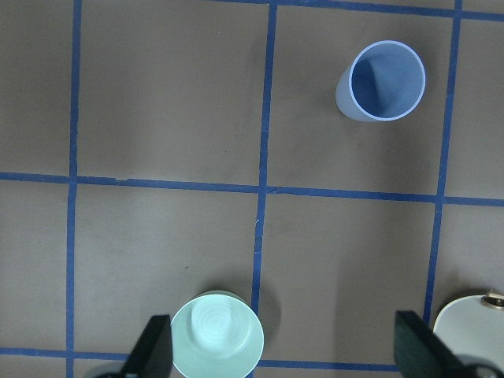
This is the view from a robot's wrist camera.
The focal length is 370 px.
how far the mint-green bowl at (216, 335) from gripper fingers
Tell me briefly. The mint-green bowl at (216, 335) lies roughly 360mm from the fingertips.
